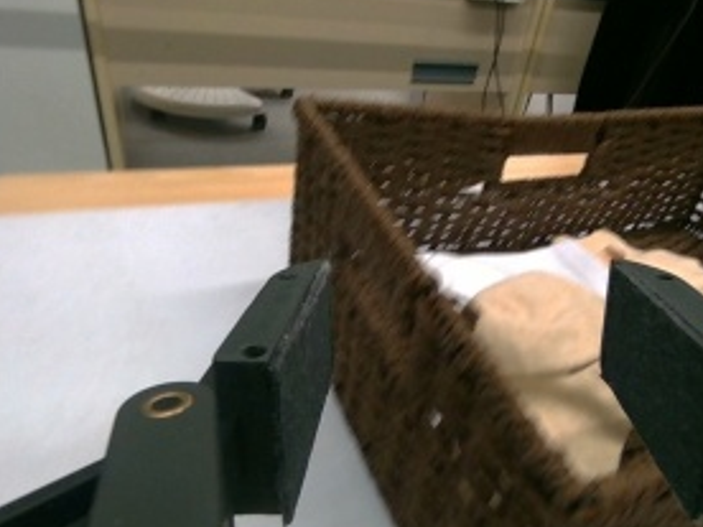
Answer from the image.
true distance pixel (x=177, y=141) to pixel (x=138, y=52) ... 54 cm
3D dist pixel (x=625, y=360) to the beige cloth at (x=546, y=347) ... 20 cm
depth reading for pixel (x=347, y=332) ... 27 cm
